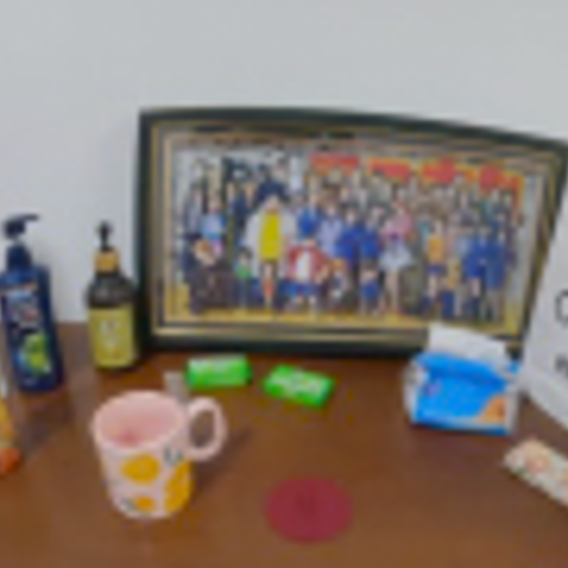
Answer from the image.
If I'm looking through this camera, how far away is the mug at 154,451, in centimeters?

48.5

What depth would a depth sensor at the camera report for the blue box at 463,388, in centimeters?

64.8

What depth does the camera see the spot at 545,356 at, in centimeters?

67.5

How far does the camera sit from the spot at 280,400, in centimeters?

71.3

